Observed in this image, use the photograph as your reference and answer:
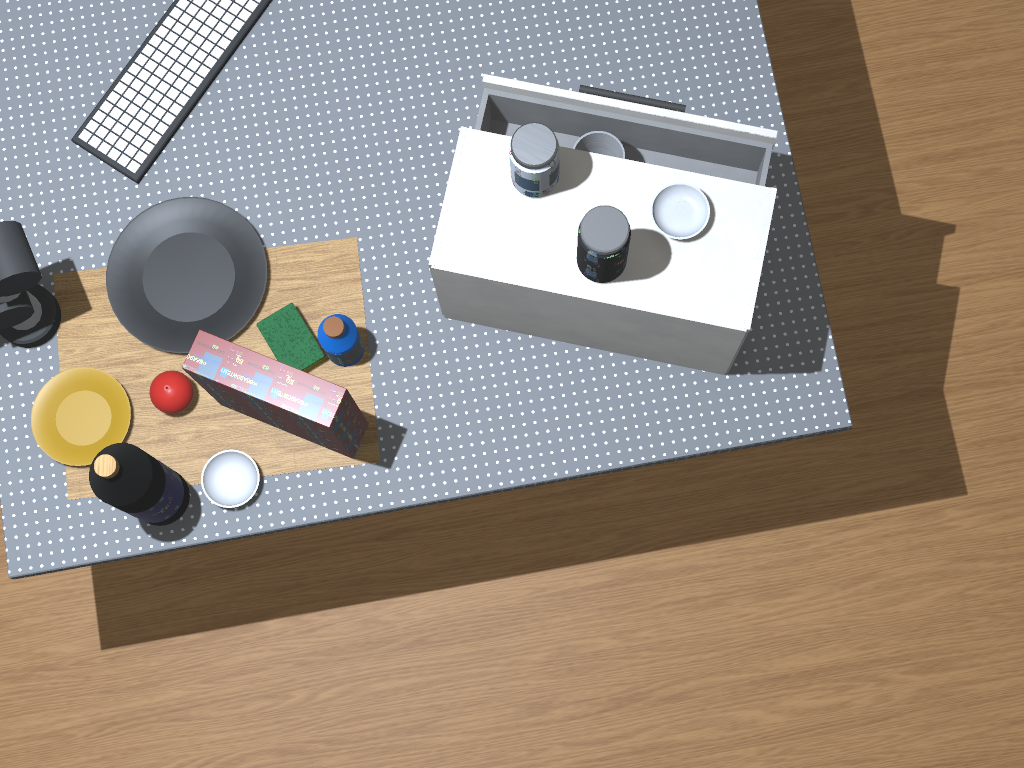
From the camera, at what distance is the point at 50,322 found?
8.101ft

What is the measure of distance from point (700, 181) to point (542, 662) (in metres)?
1.134

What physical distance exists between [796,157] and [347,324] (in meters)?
1.206

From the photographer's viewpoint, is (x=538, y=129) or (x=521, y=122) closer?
(x=538, y=129)

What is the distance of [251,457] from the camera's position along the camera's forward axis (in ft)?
8.049

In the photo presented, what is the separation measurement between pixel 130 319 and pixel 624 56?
88.1cm

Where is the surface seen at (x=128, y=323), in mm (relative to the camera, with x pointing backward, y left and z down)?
(-2483, 591, -93)

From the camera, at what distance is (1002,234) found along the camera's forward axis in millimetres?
3152

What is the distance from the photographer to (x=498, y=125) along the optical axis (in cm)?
239.5

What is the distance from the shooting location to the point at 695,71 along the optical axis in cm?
256.3

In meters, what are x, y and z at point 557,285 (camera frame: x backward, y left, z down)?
(-2.204, -0.062, -0.135)

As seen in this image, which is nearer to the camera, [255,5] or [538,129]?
[538,129]

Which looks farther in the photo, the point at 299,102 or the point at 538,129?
the point at 299,102

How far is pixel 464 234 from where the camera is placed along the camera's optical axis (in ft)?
7.292

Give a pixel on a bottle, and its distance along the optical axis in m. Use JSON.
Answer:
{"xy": [138, 484], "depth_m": 2.195}

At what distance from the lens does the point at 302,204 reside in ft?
8.315

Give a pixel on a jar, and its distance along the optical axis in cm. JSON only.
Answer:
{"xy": [534, 159], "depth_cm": 210.8}

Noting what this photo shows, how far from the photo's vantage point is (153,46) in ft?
8.465

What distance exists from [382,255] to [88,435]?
52.8 cm
